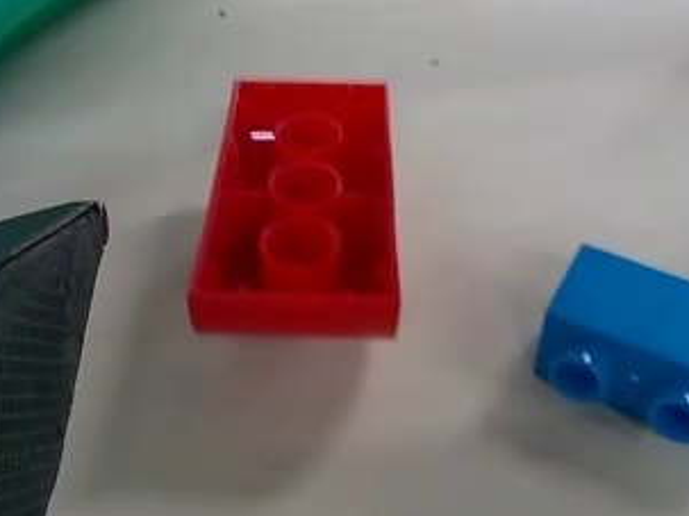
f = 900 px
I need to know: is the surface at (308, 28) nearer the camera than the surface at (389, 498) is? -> No
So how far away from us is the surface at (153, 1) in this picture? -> 25.9 cm
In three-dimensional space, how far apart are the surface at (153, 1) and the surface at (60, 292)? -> 19.0 cm
